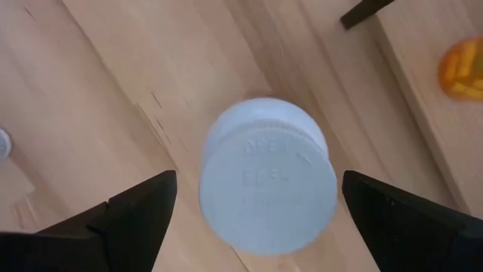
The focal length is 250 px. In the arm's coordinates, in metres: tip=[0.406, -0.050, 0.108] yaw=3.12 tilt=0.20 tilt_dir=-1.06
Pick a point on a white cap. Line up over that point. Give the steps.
White cap: at (268, 175)
Where the gripper would land: (263, 179)
Offset right in the picture ≈ 0.002 m
Offset up in the picture ≈ 0.010 m
Picture right, in the arm's axes = (cos(yaw), sin(yaw)) = (cos(3.12), sin(3.12)) = (-1.000, 0.022)
Picture up, in the arm's axes = (-sin(yaw), cos(yaw)) = (-0.022, -1.000)
Move = offset right × picture right + offset up × picture up = 0.002 × (-1.000, 0.022) + 0.010 × (-0.022, -1.000) = (-0.002, -0.010) m
Target = tip + move = (0.406, -0.050) + (-0.002, -0.010) = (0.404, -0.060) m
Distance to move = √((-0.002)² + (-0.010)²) = 0.010 m
Lined up before moving (within 0.02 m)? 0.010 < 0.02, so yes
